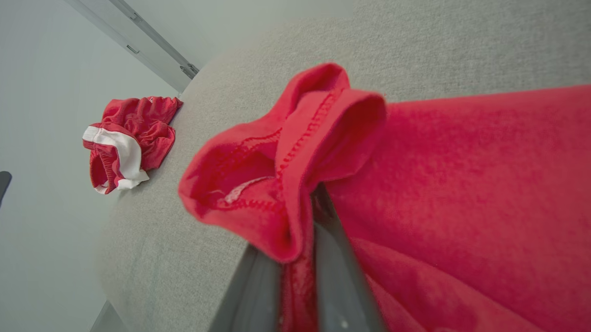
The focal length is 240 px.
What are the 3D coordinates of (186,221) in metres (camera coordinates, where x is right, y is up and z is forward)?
(-0.114, -0.059, 0.252)

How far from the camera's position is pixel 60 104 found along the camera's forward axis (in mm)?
661

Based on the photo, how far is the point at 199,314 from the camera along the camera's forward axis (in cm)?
19.4

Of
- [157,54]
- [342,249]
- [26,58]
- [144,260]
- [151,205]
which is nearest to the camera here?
[342,249]

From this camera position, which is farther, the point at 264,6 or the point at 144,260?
the point at 264,6

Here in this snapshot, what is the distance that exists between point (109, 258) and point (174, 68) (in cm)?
101.2

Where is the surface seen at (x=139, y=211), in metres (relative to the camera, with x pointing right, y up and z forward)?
(-0.218, -0.064, 0.333)

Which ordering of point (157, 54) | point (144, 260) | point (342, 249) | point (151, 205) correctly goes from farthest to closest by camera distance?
point (157, 54) > point (151, 205) > point (144, 260) > point (342, 249)

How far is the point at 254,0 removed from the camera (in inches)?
28.14

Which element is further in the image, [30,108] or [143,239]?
[30,108]

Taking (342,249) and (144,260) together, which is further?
(144,260)

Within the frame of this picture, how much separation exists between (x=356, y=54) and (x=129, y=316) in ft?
1.175

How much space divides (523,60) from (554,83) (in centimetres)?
2.3

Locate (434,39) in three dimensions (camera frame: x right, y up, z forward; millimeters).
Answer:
(106, 95, 181)

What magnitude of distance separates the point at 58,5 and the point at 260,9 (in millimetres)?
576

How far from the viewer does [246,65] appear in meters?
0.361

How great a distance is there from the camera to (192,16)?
2.816 feet

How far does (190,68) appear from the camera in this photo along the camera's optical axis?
1.150 metres

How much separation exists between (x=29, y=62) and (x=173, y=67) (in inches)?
21.82

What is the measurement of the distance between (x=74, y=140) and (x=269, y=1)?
729mm

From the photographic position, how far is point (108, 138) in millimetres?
301

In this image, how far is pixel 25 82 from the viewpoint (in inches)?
23.51

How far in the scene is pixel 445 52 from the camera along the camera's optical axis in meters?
0.169
